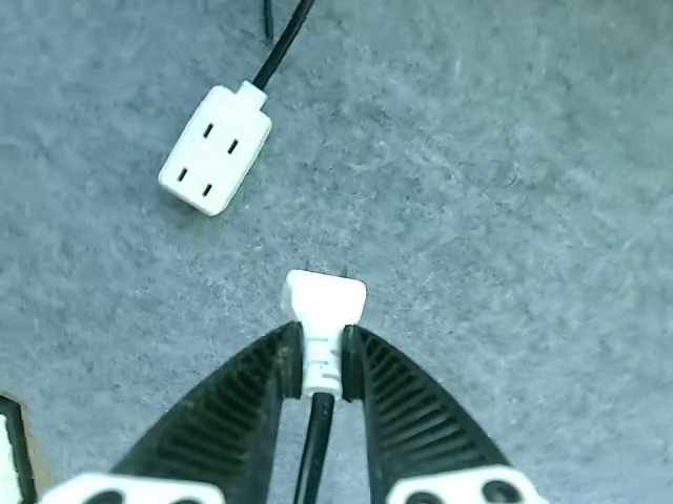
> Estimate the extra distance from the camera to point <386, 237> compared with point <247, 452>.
Point <386, 237> is farther by 145 millimeters.
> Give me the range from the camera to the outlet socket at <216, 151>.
The camera is 206 millimeters from the outlet socket at <216, 151>.
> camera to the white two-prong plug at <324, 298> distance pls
It's roughly 139 millimeters from the lens.
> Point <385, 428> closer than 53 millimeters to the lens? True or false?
false
